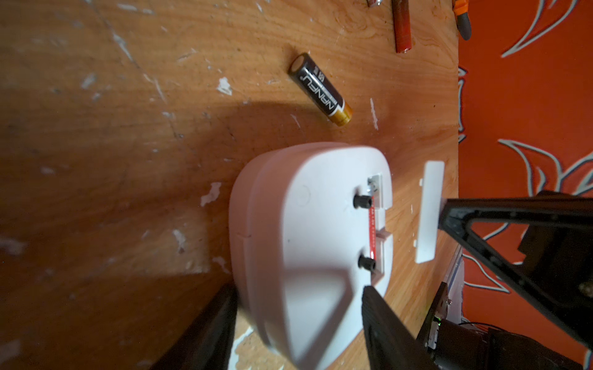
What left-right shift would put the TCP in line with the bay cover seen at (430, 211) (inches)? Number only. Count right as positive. +3.3
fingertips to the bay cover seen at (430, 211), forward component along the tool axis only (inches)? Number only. 1.9
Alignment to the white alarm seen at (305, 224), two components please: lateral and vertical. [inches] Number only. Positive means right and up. +0.1, +1.5
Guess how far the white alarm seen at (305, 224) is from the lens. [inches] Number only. 3.0
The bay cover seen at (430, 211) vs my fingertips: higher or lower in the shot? higher
